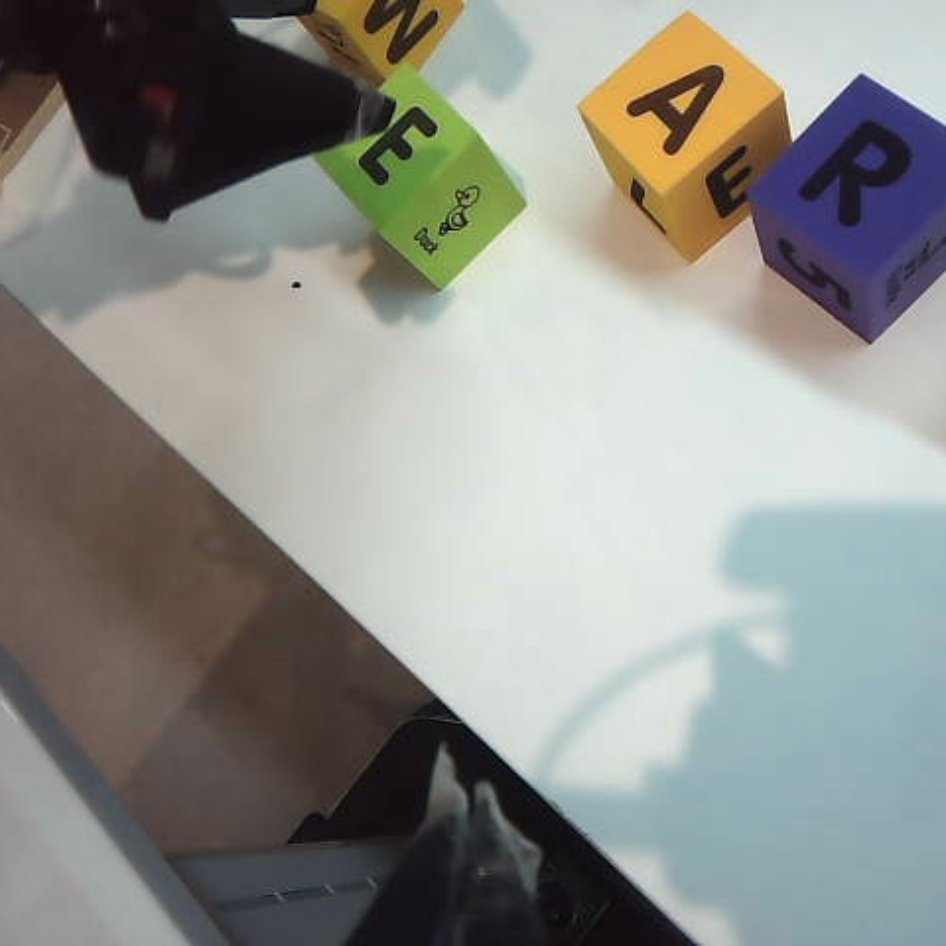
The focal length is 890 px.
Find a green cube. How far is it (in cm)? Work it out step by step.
Pixel: (428, 182)
Edge pixels: (375, 224), (471, 128)
Apparent size = sqrt((471 - 375)^2 + (224 - 128)^2) = 136 px
Actual size: about 4.9 cm
Distance from the camera = focal length * actual size / apparent size = 890 * 4.9 / 136 = 32.1 cm
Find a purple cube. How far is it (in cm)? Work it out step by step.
Pixel: (870, 205)
Edge pixels: (794, 285), (945, 127)
Apparent size = sqrt((945 - 794)^2 + (285 - 127)^2) = 219 px
Actual size: about 6.7 cm
Distance from the camera = focal length * actual size / apparent size = 890 * 6.7 / 219 = 27.2 cm
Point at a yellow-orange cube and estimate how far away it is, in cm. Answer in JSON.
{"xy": [686, 123], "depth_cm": 29.5}
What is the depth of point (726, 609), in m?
0.30
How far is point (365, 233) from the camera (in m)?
0.39
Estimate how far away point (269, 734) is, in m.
1.35
